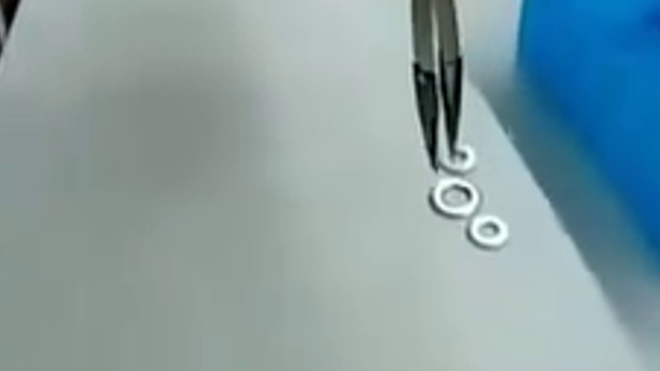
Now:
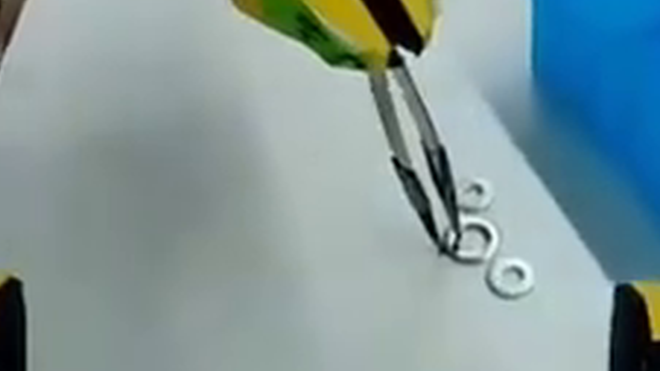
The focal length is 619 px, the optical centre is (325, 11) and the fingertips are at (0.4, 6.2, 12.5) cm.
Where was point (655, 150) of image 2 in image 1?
[623, 136]
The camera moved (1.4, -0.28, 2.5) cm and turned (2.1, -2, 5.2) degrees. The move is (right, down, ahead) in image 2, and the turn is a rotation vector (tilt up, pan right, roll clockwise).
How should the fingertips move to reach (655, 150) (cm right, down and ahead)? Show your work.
In image 1: (623, 136)
Lens distortion: too large to triangulate
Estimated depth ~ 17.8 cm
Right of the camera ~ 10.8 cm
Down from the camera ~ 4.5 cm
Offset = (right, down, depth) - fingertips = (10.8, 4.5, 17.8) - (0.4, 6.2, 12.5) = (10.4, -1.7, 5.3) cm
Would the fingertips close on that exact spot? no
